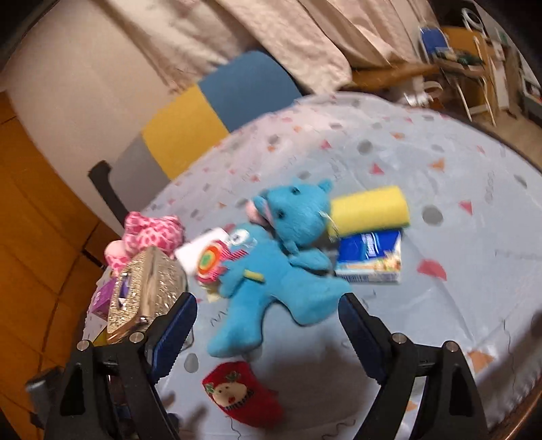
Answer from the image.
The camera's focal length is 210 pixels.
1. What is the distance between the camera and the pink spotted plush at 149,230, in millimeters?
393 mm
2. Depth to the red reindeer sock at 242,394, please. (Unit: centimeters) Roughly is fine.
16 cm
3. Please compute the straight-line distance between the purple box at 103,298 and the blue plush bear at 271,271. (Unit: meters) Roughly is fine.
0.35 m
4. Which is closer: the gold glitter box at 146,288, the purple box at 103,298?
the gold glitter box
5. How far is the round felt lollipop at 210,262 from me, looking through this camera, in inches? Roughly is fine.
10 in
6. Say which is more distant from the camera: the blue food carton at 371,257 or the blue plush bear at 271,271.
the blue plush bear
